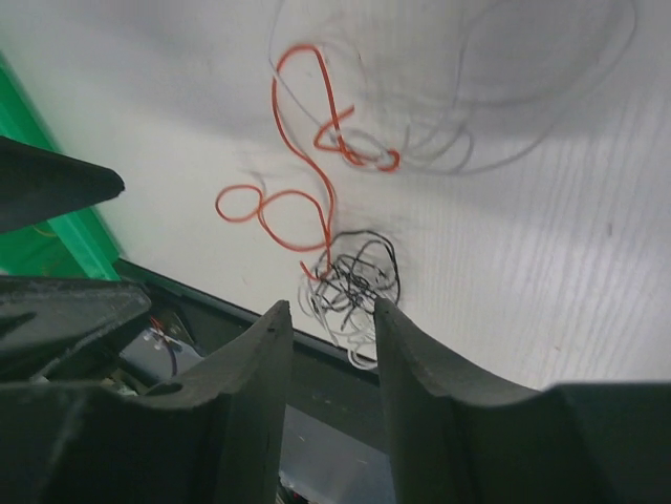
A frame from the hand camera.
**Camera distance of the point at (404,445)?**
9.2 cm.

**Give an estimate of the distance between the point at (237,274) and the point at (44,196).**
19.0 cm.

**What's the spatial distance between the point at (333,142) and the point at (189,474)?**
18.0 cm.

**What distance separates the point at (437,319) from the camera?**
25.9 cm.

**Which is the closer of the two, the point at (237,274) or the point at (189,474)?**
The point at (189,474).

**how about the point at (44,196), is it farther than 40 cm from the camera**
No.

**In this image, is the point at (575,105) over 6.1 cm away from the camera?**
Yes.

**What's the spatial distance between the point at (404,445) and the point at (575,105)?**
13.0 cm.

